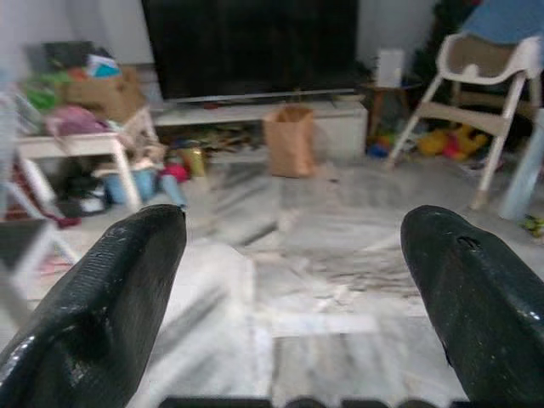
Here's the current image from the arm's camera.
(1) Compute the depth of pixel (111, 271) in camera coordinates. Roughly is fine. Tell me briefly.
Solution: It's 6 cm away.
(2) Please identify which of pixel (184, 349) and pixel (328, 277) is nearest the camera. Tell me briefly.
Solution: Pixel (184, 349), I think.
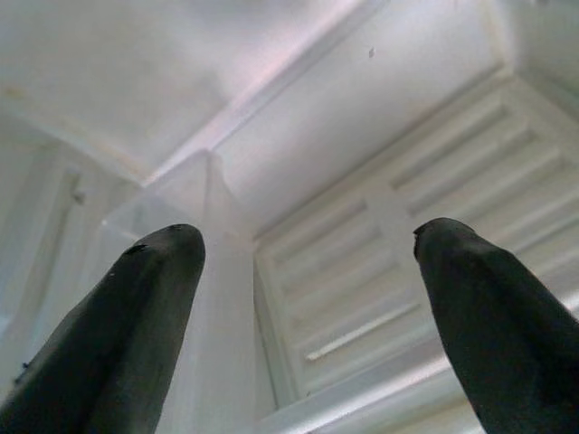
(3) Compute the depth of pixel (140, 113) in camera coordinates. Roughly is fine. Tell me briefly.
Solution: It's 29 cm away.
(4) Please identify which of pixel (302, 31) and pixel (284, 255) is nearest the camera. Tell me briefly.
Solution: Pixel (302, 31), I think.
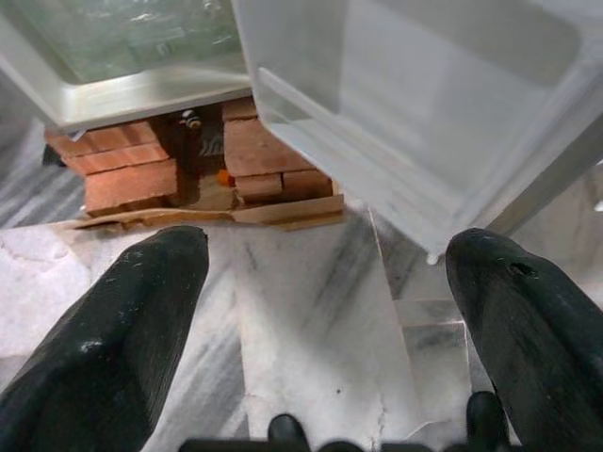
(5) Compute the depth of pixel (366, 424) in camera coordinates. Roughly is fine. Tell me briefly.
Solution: It's 69 cm away.
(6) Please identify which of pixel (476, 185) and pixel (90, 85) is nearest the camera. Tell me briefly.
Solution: Pixel (476, 185), I think.
